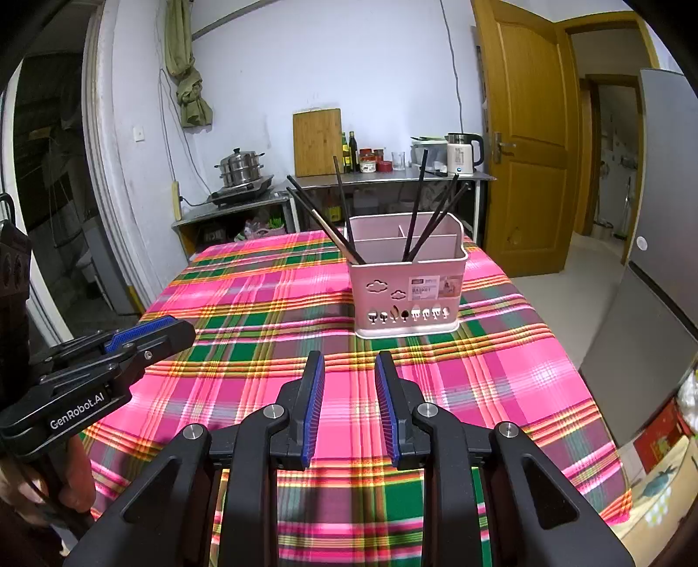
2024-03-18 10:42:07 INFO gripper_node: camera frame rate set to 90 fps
Depth of the pink utensil basket at x=408, y=291 from the viewer?

12.8 inches.

Hey, which is nearer the camera, the spot at x=425, y=441 or the plaid tablecloth at x=261, y=296?

The spot at x=425, y=441.

How far away does the wooden door at x=528, y=144 sit from the point where this was shot?

45.5 inches.

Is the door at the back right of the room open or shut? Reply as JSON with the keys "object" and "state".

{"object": "door", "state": "open"}

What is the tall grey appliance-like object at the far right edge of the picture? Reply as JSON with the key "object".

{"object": "refrigerator"}

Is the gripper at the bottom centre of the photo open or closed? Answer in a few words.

It is open.

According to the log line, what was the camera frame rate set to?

The camera frame rate was set to 90 fps.

